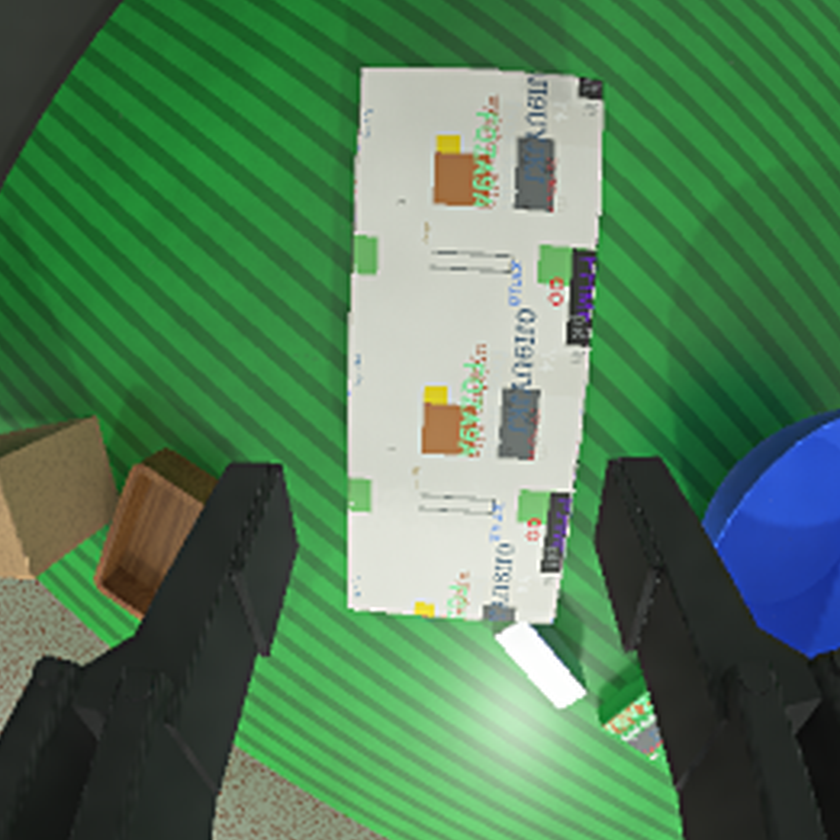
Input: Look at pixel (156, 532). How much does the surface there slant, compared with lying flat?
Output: ~1°
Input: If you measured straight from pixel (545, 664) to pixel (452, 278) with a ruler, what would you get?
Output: ~173 mm
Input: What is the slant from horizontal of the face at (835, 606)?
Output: ~60°
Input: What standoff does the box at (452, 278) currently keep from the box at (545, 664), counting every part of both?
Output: ~19 mm
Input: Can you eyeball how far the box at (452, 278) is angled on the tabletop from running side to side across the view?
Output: ~88°
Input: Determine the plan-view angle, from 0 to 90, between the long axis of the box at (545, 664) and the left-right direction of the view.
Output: ~52°
